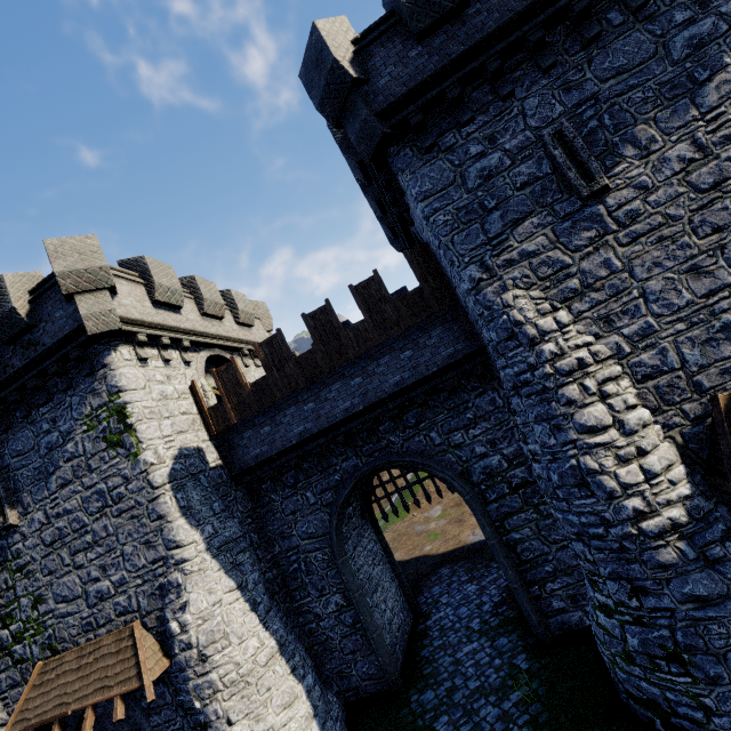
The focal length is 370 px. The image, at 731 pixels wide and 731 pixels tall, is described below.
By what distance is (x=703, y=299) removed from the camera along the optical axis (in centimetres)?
735

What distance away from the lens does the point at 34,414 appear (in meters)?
12.1

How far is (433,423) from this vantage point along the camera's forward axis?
1187 centimetres

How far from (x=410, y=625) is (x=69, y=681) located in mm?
11294

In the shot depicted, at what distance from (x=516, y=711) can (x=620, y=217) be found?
38.9 ft

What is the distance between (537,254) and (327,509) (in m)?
10.2

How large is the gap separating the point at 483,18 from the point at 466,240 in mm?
4903

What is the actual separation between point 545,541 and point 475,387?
16.3 feet

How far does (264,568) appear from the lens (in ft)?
41.2

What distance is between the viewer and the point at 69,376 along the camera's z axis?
1172 centimetres

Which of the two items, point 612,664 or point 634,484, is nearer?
point 634,484

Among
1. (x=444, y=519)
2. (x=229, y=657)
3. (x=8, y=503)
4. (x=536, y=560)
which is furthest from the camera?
(x=444, y=519)

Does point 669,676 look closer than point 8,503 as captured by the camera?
Yes

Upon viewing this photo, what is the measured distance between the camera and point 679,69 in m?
7.63

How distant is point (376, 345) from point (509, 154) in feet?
20.1

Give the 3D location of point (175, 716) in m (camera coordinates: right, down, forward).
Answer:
(-5.30, 9.79, 10.19)

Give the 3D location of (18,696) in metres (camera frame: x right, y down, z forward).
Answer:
(-11.15, 10.64, 11.76)

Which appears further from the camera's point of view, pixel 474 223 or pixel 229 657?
pixel 229 657

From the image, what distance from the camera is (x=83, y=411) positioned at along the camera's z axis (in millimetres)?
11531

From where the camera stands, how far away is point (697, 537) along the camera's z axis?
6.71 meters

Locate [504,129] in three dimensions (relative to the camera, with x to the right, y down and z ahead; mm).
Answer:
(3230, -5490, 8508)

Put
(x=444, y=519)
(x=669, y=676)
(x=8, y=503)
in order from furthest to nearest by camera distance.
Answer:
1. (x=444, y=519)
2. (x=8, y=503)
3. (x=669, y=676)

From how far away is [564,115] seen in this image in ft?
26.8
